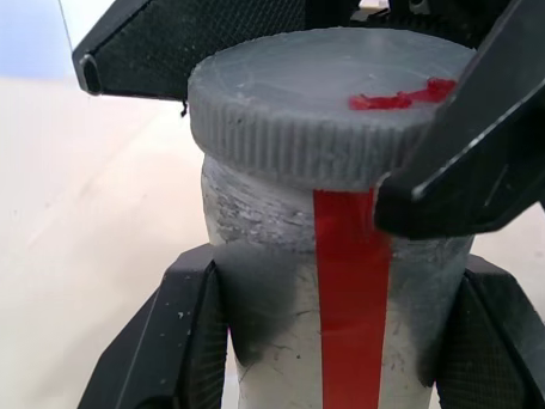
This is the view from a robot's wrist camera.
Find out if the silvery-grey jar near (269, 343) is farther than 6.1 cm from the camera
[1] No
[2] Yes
2
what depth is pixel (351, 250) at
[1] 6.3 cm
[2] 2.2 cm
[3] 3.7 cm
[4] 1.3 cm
1
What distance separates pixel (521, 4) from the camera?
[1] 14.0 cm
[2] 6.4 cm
2
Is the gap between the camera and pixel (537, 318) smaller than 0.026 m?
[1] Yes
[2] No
2
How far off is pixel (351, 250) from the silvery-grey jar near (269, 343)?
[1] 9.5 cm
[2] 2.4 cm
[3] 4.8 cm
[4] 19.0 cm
2
